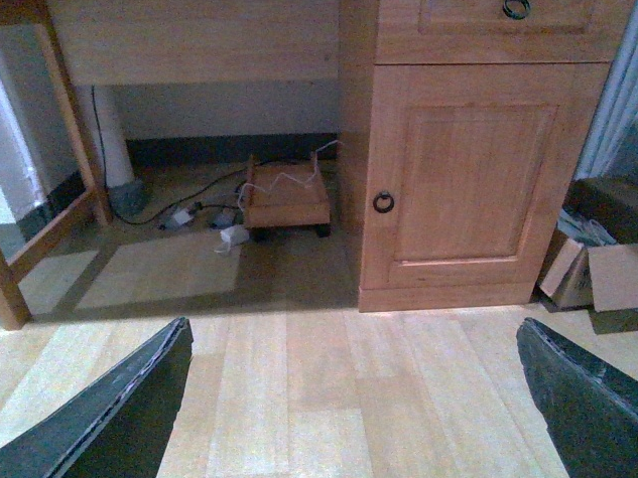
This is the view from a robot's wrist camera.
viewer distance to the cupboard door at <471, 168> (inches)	31
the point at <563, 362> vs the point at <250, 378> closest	point at <563, 362>
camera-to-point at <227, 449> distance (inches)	25
